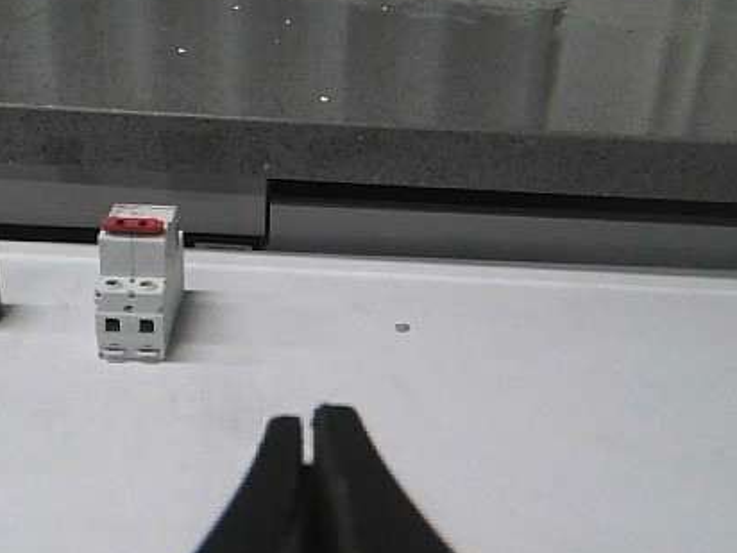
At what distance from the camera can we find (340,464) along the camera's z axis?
97 mm

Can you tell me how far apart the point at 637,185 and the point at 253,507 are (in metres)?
0.511

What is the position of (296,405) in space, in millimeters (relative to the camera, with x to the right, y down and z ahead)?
(-36, 64, 441)

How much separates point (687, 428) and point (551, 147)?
18.5cm

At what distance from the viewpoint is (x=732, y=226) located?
0.601 m

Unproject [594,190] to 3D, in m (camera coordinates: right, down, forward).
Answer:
(0.141, -0.054, 0.562)

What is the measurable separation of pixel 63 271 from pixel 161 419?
168 millimetres

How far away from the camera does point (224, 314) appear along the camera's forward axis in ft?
1.684

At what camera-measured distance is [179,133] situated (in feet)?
1.744

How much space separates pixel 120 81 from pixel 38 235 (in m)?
0.118

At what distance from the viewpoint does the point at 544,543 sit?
37.5 centimetres

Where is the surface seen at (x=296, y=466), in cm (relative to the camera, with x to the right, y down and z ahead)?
(-0.8, 2.1, 9.7)

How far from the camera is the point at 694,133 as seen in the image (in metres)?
0.565

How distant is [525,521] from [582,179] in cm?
24.8

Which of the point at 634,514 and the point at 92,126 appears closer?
the point at 634,514

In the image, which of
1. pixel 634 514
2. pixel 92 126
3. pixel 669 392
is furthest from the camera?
pixel 92 126

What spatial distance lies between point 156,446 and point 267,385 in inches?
2.81

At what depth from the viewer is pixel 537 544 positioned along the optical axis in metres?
0.373

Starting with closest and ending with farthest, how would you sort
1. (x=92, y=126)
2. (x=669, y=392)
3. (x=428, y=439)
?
(x=428, y=439)
(x=669, y=392)
(x=92, y=126)

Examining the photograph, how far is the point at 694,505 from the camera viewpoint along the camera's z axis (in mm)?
404

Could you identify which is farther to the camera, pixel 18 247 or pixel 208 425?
pixel 18 247

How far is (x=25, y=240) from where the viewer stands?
1.891 feet
